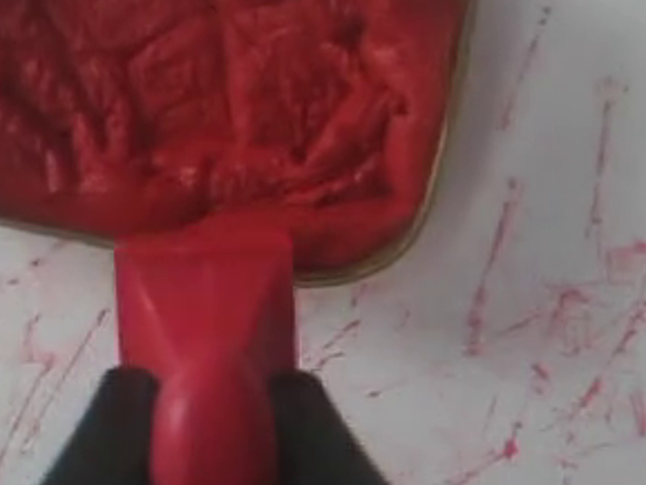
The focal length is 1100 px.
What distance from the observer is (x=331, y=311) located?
0.235m

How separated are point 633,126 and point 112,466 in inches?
6.55

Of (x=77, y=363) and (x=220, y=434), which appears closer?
(x=220, y=434)

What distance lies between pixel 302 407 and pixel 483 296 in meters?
0.135

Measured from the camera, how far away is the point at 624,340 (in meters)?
0.239

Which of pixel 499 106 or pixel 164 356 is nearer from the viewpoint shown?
pixel 164 356

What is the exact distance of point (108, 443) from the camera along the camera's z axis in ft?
0.322

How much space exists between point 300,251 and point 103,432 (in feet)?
0.397

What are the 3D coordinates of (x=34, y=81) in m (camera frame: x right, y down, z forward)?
(-0.058, -0.033, 0.217)

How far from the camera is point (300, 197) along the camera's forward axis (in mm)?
223

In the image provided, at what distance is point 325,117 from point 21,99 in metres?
0.062

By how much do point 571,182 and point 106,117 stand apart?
96mm

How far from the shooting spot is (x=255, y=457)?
0.320ft

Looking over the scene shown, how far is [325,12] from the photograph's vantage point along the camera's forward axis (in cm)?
21.8

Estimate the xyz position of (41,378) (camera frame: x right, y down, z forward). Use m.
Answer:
(-0.061, 0.030, 0.234)

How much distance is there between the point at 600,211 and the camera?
0.235 meters

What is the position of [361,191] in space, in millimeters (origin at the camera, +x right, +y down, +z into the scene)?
(8, -10, 222)

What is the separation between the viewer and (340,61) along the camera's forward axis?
0.720ft

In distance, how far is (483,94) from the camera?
23.1cm

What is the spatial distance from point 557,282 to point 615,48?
49 millimetres
